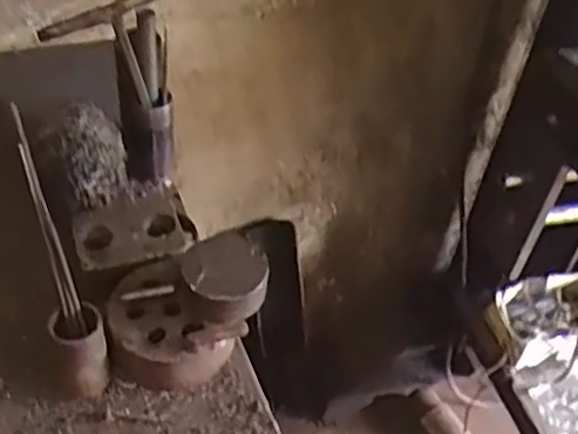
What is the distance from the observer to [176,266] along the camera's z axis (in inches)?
24.01

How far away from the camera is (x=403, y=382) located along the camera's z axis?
1452 mm

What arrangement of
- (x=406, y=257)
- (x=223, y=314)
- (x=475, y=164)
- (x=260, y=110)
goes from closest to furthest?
(x=223, y=314), (x=260, y=110), (x=475, y=164), (x=406, y=257)

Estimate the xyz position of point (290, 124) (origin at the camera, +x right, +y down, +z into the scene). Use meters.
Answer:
(0.002, -0.159, 1.224)

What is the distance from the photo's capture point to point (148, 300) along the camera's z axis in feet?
1.915

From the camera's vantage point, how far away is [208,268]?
1.881 ft

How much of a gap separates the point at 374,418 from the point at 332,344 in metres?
0.186

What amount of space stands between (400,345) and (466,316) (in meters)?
0.143

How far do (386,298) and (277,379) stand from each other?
273 millimetres

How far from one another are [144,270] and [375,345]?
873 millimetres

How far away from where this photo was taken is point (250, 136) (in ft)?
3.863

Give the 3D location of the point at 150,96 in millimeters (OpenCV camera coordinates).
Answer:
(-129, -112, 657)

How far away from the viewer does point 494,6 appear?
3.637 ft

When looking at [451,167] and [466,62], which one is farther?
[451,167]

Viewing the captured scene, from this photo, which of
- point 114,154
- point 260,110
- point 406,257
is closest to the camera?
point 114,154

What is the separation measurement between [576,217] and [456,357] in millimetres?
438

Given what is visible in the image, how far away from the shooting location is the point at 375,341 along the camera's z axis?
1.400m

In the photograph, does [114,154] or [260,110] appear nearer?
[114,154]

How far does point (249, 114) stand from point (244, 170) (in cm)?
12.0

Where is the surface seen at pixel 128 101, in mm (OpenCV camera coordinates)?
(-158, -114, 694)

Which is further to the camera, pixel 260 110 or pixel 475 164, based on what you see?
pixel 475 164

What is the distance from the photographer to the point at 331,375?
55.96 inches

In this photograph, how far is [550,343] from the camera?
1.171 m
